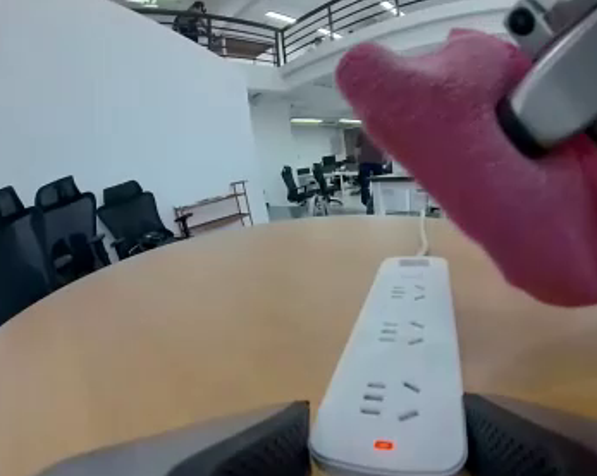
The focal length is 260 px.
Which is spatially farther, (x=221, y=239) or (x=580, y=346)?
(x=221, y=239)

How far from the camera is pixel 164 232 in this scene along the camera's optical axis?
86.32 inches

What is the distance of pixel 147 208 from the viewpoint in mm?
2403

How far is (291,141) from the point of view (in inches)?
249.73

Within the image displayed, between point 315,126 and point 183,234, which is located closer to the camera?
point 183,234

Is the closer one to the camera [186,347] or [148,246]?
[186,347]

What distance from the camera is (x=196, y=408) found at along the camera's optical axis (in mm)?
140

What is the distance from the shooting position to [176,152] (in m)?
2.681

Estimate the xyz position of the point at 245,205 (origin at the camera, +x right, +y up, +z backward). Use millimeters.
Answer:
(-615, 374, -3121)

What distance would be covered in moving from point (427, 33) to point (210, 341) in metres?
4.261

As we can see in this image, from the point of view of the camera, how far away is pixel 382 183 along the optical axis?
1461 mm

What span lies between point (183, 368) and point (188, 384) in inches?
0.80

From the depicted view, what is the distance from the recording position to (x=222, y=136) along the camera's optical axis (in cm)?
303.5

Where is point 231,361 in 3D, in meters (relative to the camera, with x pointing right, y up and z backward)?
(-0.051, -0.085, -0.177)

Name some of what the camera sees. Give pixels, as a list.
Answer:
- white power strip (396, 349)

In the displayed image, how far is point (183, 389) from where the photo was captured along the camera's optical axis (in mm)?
158

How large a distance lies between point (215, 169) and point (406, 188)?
7.551ft

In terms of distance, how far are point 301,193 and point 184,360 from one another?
609.4 cm
